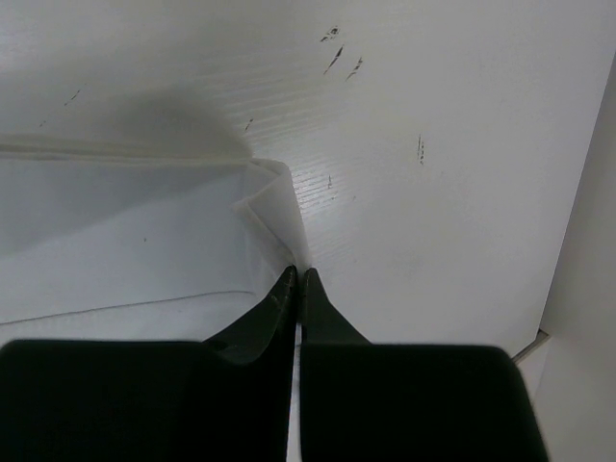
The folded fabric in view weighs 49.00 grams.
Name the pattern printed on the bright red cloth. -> The cloth is plain white, not red.
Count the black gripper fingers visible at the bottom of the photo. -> There are two black gripper fingers.
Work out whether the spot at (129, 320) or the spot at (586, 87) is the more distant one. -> The farther one is the spot at (586, 87).
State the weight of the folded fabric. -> 49.00 grams
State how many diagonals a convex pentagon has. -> A convex pentagon has five diagonals.
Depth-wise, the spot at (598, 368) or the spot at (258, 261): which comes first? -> Closer: the spot at (258, 261)
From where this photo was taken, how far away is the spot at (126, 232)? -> I'd estimate 16.6 cm.
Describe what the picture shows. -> A black two-fingered gripper is at the edge of a folded white cloth lying on a pale, scuffed surface with dark marks.
